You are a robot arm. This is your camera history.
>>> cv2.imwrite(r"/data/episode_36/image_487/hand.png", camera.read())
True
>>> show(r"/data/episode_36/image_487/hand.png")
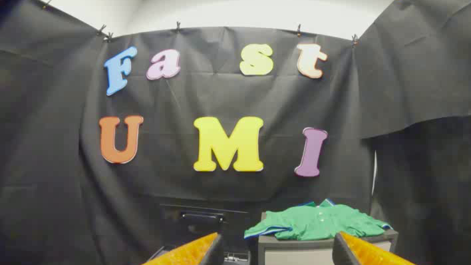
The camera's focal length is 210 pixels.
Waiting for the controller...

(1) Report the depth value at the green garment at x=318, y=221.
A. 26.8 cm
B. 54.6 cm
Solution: B.
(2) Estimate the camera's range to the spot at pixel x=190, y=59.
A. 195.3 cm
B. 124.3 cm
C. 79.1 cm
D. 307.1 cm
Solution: B.
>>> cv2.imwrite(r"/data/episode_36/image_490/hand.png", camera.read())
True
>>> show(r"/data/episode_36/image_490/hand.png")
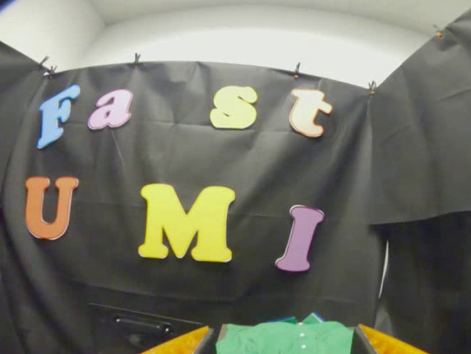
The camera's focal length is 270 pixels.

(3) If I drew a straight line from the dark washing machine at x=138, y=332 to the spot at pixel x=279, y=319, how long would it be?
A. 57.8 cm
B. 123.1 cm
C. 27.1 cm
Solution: A.
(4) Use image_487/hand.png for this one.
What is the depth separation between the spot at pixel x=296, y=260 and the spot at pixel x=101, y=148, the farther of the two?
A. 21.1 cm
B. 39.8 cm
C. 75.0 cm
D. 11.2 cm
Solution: C.
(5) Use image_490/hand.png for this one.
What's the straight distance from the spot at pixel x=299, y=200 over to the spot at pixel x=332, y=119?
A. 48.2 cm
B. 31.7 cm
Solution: A.
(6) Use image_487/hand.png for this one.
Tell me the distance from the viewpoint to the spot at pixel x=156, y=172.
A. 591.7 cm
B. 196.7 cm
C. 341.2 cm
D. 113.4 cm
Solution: D.
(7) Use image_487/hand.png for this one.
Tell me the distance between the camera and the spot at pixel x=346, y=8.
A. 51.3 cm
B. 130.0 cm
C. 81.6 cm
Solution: B.
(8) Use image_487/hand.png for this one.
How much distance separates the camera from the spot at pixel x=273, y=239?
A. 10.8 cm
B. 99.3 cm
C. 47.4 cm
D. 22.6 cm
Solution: C.
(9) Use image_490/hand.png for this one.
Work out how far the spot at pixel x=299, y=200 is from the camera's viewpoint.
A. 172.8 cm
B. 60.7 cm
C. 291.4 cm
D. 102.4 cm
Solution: D.
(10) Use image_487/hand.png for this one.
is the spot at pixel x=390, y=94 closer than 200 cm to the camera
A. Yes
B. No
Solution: A.
